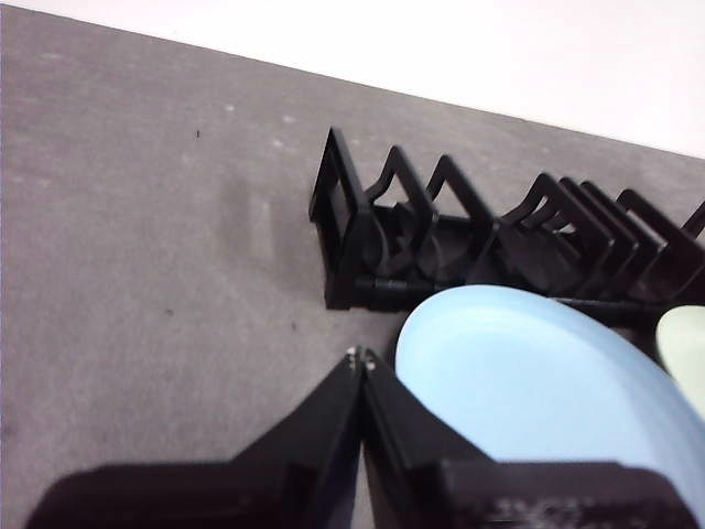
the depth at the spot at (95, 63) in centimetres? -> 54.5
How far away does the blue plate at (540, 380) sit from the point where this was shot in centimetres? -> 33.5
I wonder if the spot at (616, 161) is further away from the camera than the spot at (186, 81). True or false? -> true
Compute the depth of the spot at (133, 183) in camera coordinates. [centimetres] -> 38.5
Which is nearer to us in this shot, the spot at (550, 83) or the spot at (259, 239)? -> spot at (259, 239)
